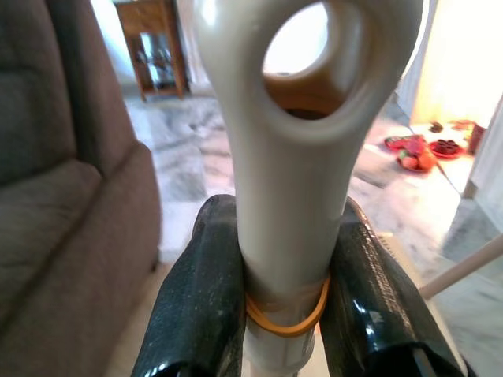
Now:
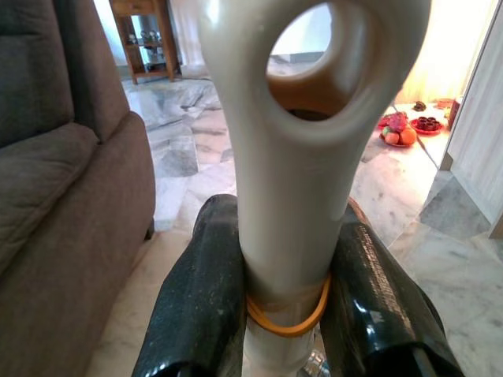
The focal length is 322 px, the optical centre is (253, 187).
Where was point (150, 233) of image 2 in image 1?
[154, 265]
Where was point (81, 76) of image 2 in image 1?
[84, 109]
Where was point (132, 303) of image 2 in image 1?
[136, 347]
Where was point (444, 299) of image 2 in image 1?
[477, 350]
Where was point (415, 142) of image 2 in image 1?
[434, 166]
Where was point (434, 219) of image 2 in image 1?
[460, 254]
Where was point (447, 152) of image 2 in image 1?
[471, 179]
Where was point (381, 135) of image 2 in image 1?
[398, 158]
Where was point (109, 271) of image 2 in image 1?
[111, 319]
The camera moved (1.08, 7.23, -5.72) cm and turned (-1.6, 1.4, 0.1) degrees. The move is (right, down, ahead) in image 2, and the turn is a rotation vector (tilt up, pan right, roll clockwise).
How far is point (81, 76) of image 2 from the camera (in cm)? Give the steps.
Match in image 1: (84, 109)
Lens distortion: small
Corrected for the turn = (84, 109) rotated by (1.6, -1.4, -0.1) degrees = (72, 99)
Shift in y = 99 − 76 = 23 px
Pixels from centre = 99 − 187 = -88 px
Depth = (focal length × move down − pixels from centre × move ahead) / shift = (322 × 7.23 − (-88) × (-5.72)) / 23 = (2328.06 − 503.36) / 23 = 1824.7 / 23 = 79.3 cm
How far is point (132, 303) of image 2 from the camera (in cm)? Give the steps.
Match in image 1: (136, 347)
Lens distortion: small
Corrected for the turn = (136, 347) rotated by (1.6, -1.4, -0.1) degrees = (129, 338)
Shift in y = 338 − 303 = 35 px
Pixels from centre = 338 − 187 = 151 px
Depth = (focal length × move down − pixels from centre × move ahead) / shift = (322 × 7.23 − 151 × (-5.72)) / 35 = (2328.06 − (-863.72)) / 35 = 3191.78 / 35 = 91.2 cm
